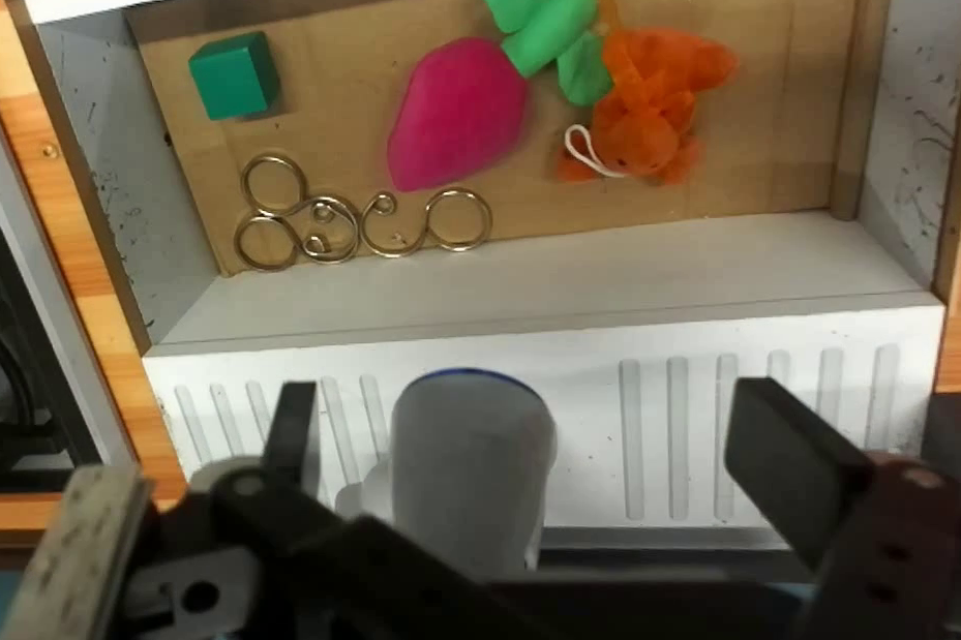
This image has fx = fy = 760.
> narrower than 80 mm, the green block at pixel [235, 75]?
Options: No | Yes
Yes
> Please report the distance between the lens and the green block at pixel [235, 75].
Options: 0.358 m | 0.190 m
0.358 m
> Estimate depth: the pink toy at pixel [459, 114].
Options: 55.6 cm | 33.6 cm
33.6 cm
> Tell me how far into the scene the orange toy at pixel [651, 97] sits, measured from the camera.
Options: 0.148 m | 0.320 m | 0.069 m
0.320 m
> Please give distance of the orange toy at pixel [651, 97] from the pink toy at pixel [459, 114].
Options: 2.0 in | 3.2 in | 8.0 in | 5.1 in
3.2 in
